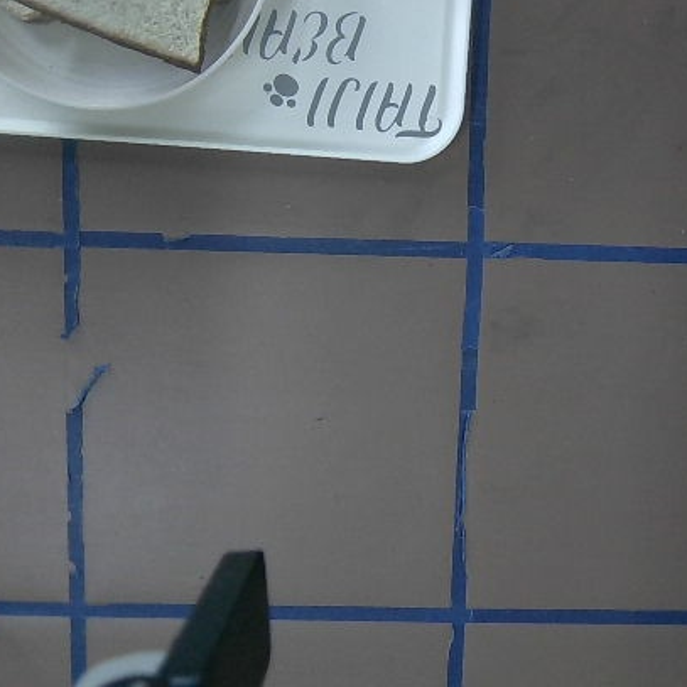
Which way should the end effector shift to line up with the plate @ (61, 63), left or right? left
In the gripper's frame, where vertically is the plate @ (61, 63) compared with the gripper's line of pointing, in cm? Spell it out. fifteen centimetres up
Along the approach direction, how far is the plate @ (61, 63) past the fingertips, in cm? Spell it out. thirty-two centimetres
